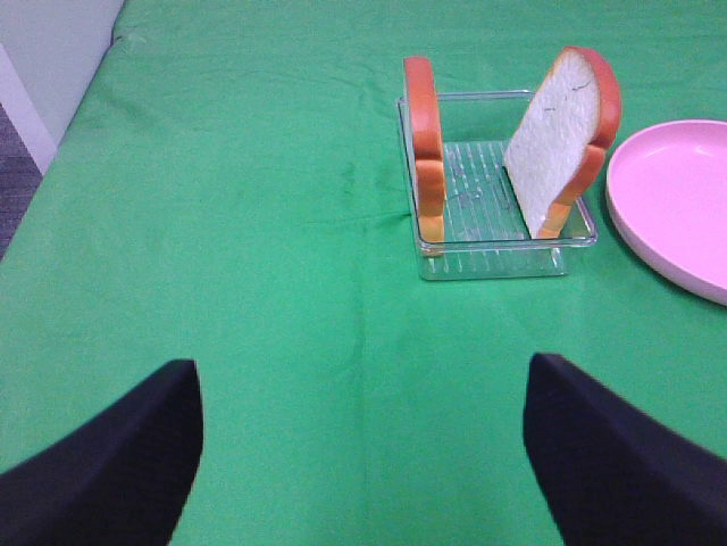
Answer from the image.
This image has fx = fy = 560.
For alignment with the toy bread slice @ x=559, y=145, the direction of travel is right.
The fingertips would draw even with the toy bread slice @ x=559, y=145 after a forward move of 0.326 meters.
